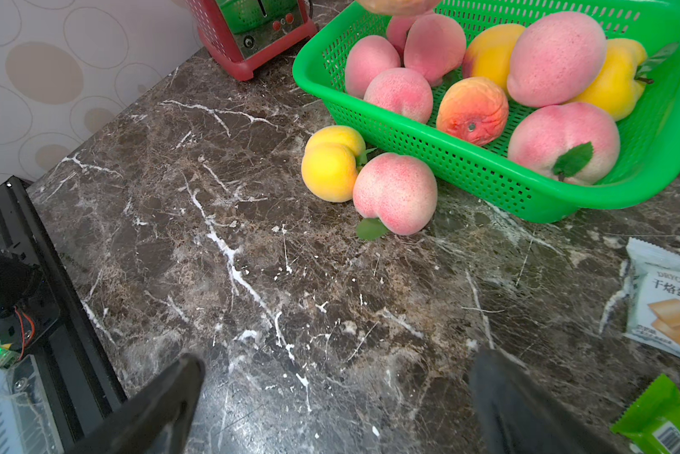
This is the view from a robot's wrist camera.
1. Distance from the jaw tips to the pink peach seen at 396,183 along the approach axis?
17.7 centimeters
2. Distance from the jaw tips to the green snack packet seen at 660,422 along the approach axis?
4.6 centimeters
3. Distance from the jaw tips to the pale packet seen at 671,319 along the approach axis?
9.5 centimeters
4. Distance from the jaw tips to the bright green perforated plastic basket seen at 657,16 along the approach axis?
26.7 centimeters
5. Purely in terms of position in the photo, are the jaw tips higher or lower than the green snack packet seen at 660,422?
Higher
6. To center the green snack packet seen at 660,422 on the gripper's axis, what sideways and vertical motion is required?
Right: 21.1 centimeters and down: 11.7 centimeters
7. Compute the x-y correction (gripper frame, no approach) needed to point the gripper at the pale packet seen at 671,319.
Right: 25.0 centimeters and down: 8.1 centimeters
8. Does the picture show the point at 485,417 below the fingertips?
Yes
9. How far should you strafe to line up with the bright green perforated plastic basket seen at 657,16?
Right: 31.2 centimeters
